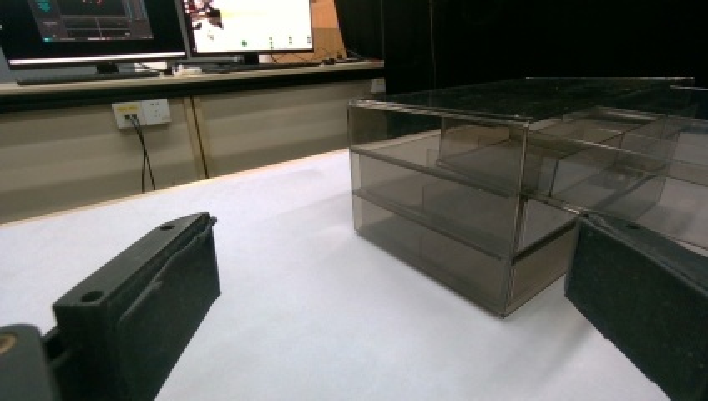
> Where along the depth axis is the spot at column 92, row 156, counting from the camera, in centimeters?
98 cm
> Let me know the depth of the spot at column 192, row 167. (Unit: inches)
45 in
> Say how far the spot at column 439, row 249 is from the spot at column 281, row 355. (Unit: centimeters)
11 cm
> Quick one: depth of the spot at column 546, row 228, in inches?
7 in
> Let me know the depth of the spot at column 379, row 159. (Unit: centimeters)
24 cm
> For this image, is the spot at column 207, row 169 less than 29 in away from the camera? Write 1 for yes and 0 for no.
0
